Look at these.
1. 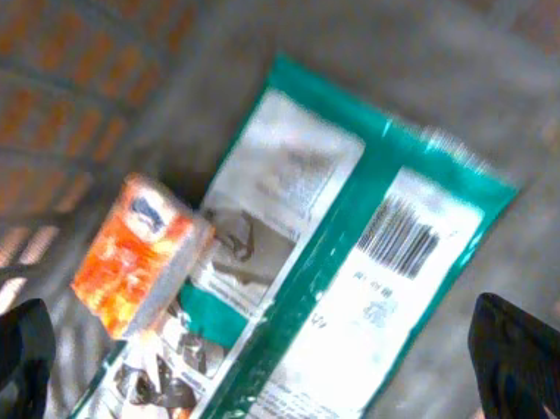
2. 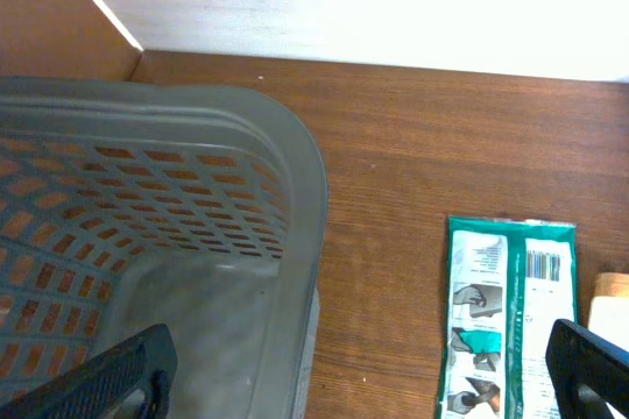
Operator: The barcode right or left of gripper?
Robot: right
